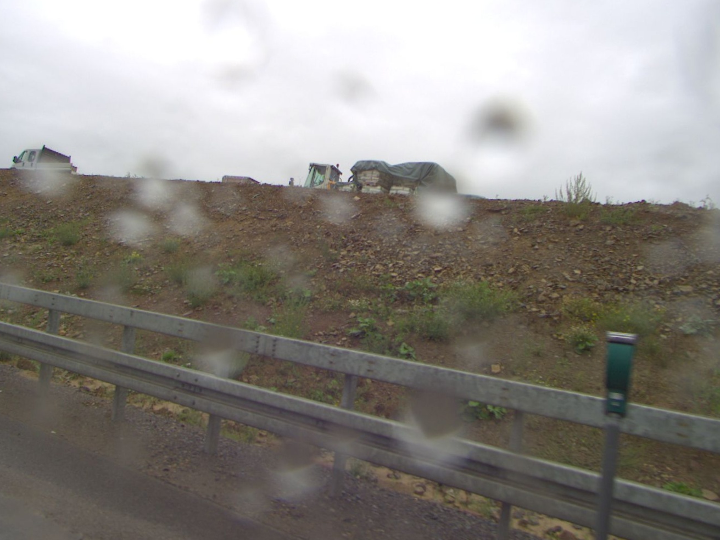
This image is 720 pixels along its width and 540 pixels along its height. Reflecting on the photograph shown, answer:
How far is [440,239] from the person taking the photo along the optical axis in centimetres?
1279

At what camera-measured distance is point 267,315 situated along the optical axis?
10564 millimetres

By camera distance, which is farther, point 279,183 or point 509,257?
point 279,183

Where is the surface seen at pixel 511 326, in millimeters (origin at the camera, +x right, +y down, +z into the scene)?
(2583, 932, 9449)

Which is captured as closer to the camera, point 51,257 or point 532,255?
point 532,255

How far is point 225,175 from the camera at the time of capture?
20.9 metres

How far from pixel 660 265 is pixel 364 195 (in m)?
8.44

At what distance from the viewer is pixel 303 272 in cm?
1235

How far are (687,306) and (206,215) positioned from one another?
12.9 m

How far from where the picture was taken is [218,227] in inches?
626

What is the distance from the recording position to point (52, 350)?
560cm

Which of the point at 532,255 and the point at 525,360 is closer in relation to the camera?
the point at 525,360

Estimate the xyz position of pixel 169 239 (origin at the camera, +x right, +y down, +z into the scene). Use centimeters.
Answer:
(-526, -81, 1472)

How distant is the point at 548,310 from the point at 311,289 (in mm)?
4694

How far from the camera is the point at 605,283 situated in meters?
10.4

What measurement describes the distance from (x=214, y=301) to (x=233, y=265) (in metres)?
1.93

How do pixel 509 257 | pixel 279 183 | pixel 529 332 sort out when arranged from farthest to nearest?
pixel 279 183
pixel 509 257
pixel 529 332

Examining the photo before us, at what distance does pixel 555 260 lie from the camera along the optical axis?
11229mm

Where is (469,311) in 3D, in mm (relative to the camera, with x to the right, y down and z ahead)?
(1943, 721, 9842)

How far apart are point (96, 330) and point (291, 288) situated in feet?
13.1

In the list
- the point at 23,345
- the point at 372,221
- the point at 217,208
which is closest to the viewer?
the point at 23,345

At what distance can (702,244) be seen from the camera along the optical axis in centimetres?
1103

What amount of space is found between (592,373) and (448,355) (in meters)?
2.07
